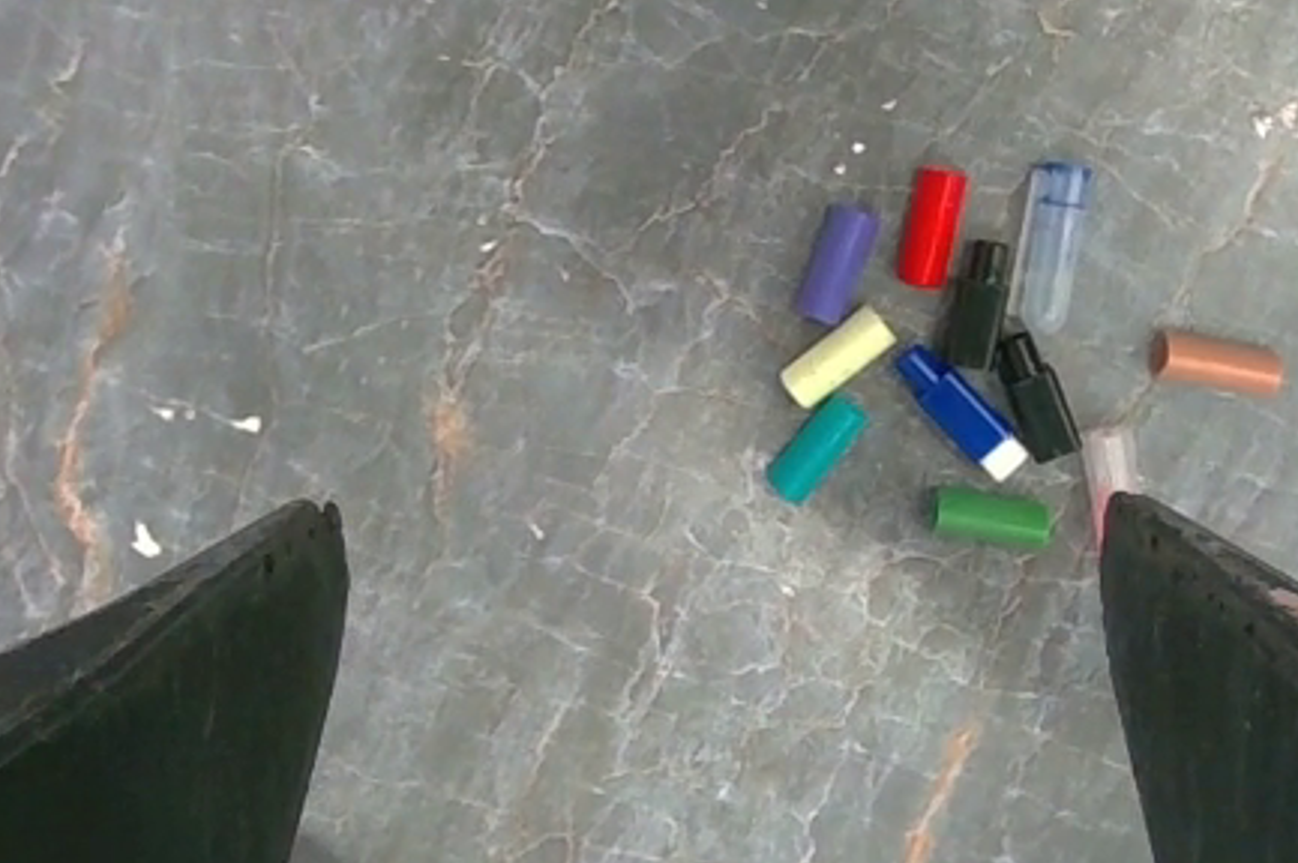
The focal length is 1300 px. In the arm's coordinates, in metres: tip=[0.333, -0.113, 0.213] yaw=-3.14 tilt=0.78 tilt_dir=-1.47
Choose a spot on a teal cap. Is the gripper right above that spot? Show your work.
Teal cap: at (804, 459)
Spot straight below the gripper: (797, 346)
Gap right in the image ≈ 0.002 m
Gap up in the image ≈ -0.029 m
Image right, in the arm's axes = (cos(yaw), sin(yaw)) = (cos(-3.14), sin(-3.14)) = (-1.000, -0.002)
Image up, in the arm's axes = (-sin(yaw), cos(yaw)) = (0.002, -1.000)
Move = gap right × image right + gap up × image up = 0.002 × (-1.000, -0.002) + (-0.029) × (0.002, -1.000) = (-0.002, 0.029) m
New position = tip + move = (0.333, -0.113) + (-0.002, 0.029) = (0.331, -0.084) m
Distance to move = √((-0.002)² + 0.029²) = 0.029 m
Lined up (within 0.02 m)? 0.029 ≥ 0.02, so no
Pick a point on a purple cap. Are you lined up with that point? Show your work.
Purple cap: at (840, 250)
Spot straight below the gripper: (797, 346)
Gap right in the image ≈ 0.011 m
Gap up in the image ≈ 0.026 m
Image right, in the arm's axes = (cos(yaw), sin(yaw)) = (cos(-3.14), sin(-3.14)) = (-1.000, -0.002)
Image up, in the arm's axes = (-sin(yaw), cos(yaw)) = (0.002, -1.000)
Move = gap right × image right + gap up × image up = 0.011 × (-1.000, -0.002) + 0.026 × (0.002, -1.000) = (-0.011, -0.026) m
New position = tip + move = (0.333, -0.113) + (-0.011, -0.026) = (0.322, -0.139) m
Distance to move = √((-0.011)² + (-0.026)²) = 0.028 m
Lined up (within 0.02 m)? 0.028 ≥ 0.02, so no
